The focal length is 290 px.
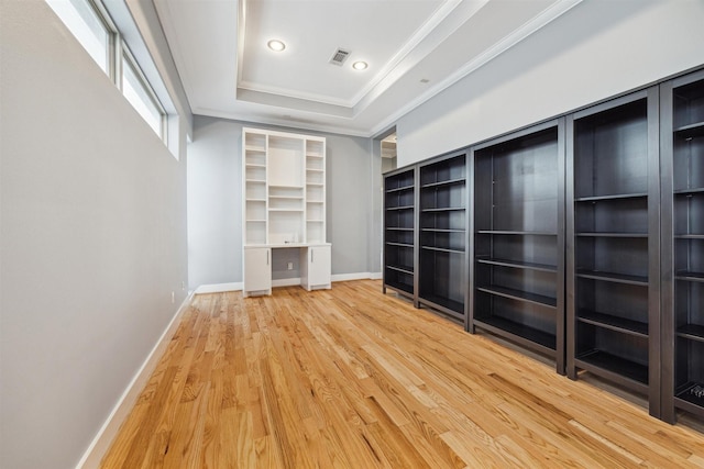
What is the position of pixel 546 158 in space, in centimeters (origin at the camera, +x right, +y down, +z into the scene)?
(167, -65, 253)

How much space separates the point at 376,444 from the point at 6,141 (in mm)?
1805

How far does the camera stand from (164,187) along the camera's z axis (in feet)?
8.91

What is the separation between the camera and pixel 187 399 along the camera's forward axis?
1.81m

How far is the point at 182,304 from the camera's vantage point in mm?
3512

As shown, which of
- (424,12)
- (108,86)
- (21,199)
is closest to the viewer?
(21,199)

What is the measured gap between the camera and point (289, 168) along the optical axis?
16.5 ft

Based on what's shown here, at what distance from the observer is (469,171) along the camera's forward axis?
292 centimetres

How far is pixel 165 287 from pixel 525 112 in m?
3.75

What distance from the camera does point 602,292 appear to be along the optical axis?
2.12 meters

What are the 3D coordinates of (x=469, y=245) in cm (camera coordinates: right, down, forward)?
(117, 11, 293)

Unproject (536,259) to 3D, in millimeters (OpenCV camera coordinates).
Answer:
(1629, 224, 2590)

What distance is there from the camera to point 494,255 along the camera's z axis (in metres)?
2.98

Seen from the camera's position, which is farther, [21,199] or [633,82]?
[633,82]

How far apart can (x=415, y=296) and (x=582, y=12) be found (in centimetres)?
310

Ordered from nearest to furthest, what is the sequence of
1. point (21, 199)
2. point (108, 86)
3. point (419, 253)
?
1. point (21, 199)
2. point (108, 86)
3. point (419, 253)

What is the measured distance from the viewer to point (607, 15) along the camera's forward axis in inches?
83.4

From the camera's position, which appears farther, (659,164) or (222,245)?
(222,245)

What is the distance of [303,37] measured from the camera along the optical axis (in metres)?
3.18

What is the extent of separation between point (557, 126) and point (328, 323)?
8.93 feet

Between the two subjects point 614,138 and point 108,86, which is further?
point 614,138

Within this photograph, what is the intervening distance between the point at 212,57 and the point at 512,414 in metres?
4.03

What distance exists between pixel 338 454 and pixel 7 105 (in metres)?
1.76
